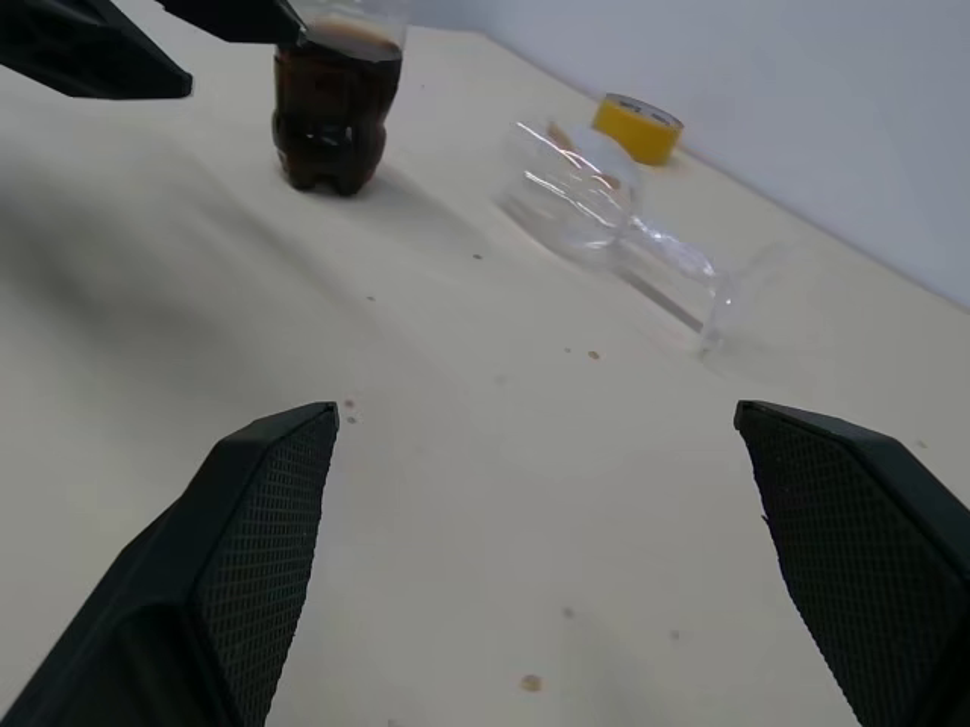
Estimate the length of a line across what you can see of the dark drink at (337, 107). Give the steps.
Real size ≈ 5.6 cm
Edge pixels: (275, 99), (385, 114)
Size in pixels = √((385 - 275)² + (114 - 99)²) = 111 px
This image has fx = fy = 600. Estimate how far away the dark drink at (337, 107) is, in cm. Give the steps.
Depth = focal length · real size / size in pixels = 600 · 5.6 / 111 = 30.3 cm
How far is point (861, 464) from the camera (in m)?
0.072
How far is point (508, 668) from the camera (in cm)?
16.0
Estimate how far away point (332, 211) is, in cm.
31.9
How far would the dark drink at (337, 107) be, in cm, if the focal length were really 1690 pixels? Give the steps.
Depth = focal length · real size / size in pixels = 1690 · 5.6 / 111 = 85.3 cm
